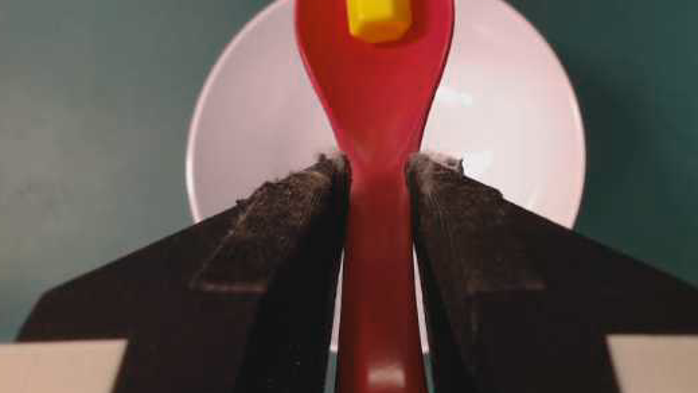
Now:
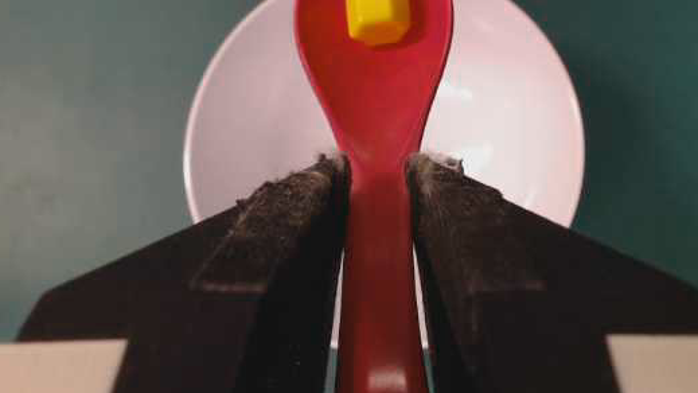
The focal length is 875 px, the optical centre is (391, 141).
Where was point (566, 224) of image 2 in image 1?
[567, 224]
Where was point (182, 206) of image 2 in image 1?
[184, 208]
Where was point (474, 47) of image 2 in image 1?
[474, 50]
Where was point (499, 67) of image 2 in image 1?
[500, 70]
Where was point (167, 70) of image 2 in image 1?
[169, 74]
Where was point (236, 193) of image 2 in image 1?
[236, 193]
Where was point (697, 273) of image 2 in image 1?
[697, 274]
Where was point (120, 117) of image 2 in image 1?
[122, 121]
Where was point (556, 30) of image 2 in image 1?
[556, 32]
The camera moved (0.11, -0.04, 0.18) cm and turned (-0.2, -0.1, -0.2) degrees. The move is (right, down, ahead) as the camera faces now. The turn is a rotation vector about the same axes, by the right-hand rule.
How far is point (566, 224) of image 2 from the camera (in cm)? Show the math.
In image 1: (567, 224)
Lens distortion: small
Corrected for the turn = (567, 224) rotated by (0.2, 0.1, 0.2) degrees = (568, 222)
Disparity in x = 568 − 566 = 2 px, too small to triangulate
Depth ≈ 31.7 cm
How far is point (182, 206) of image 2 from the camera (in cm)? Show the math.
In image 1: (184, 208)
Lens distortion: small
Corrected for the turn = (184, 208) rotated by (0.2, 0.1, 0.2) degrees = (185, 204)
Disparity in x = 185 − 182 = 3 px, too small to triangulate
Depth ≈ 40.7 cm
